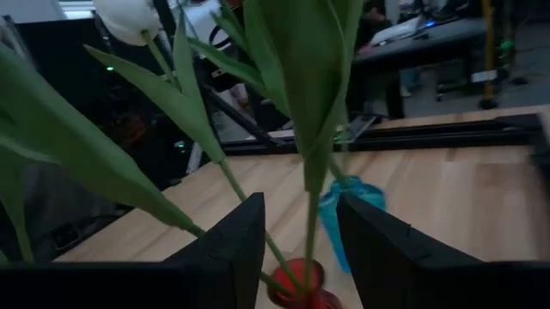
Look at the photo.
Distance from camera: which is greater, the spot at pixel (152, 245) or the spot at pixel (292, 141)?
A. the spot at pixel (292, 141)
B. the spot at pixel (152, 245)
A. the spot at pixel (292, 141)
Is the spot at pixel (347, 291) less than 4 inches out from the lens?
A. Yes
B. No
B. No
please estimate depth for the spot at pixel (467, 86)
A. 31.5 inches
B. 119.4 inches
C. 61.3 inches
B. 119.4 inches
Let me know the depth of the spot at pixel (510, 210).
A. 12.5 inches
B. 5.9 inches
A. 12.5 inches
What's the distance to the spot at pixel (522, 121) from the camera position?
A. 10.6 inches
B. 49.3 inches
C. 29.5 inches
D. 17.7 inches
D. 17.7 inches
Where along the depth axis is the spot at pixel (493, 186), counting from the camera?
A. 6.3 inches
B. 14.4 inches
C. 9.5 inches
B. 14.4 inches
How long would a straight line from the spot at pixel (152, 245) to the spot at pixel (493, 186) be?
A. 11.1 inches
B. 20.7 inches
B. 20.7 inches
